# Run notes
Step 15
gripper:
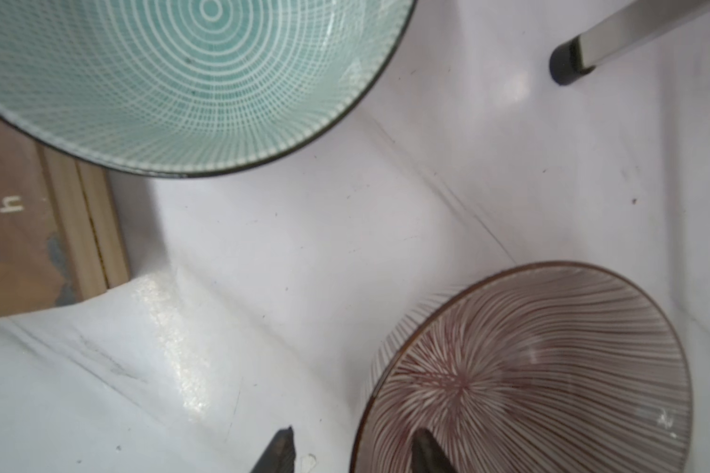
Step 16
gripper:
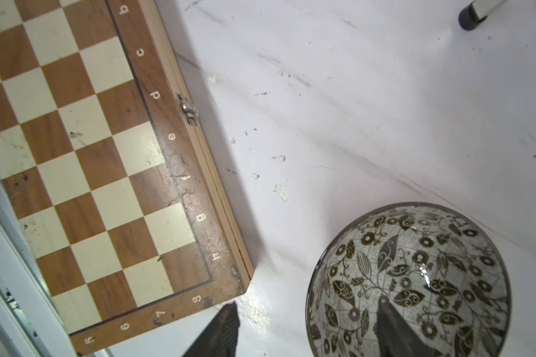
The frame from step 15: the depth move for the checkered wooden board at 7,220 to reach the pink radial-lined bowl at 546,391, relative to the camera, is farther
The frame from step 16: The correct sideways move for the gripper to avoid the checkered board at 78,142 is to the right.
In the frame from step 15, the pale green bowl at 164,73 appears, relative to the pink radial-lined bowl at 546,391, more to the left.
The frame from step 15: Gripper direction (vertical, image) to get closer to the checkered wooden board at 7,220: up.
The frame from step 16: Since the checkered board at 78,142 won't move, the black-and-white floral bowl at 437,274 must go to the left in the image to meet it.
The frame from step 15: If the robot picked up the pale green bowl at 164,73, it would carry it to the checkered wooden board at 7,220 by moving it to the left in the frame.
